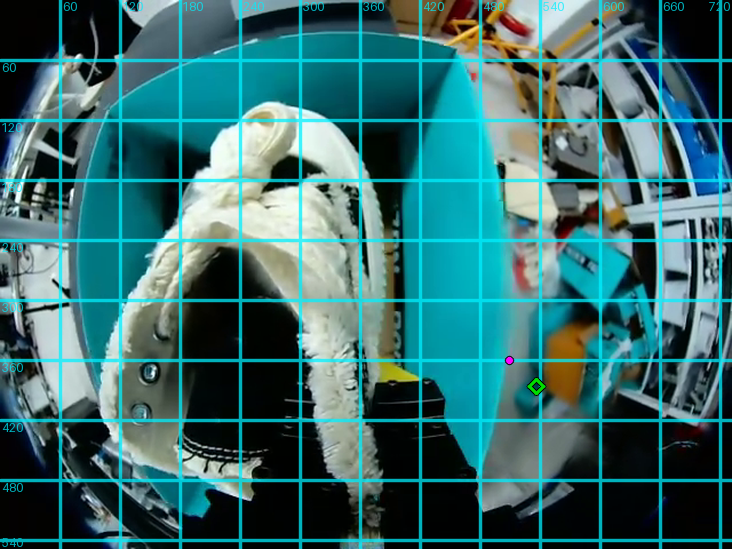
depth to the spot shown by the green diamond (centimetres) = 108.1
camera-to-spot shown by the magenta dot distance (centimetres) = 113.4
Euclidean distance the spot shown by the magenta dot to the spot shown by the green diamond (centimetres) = 30.0
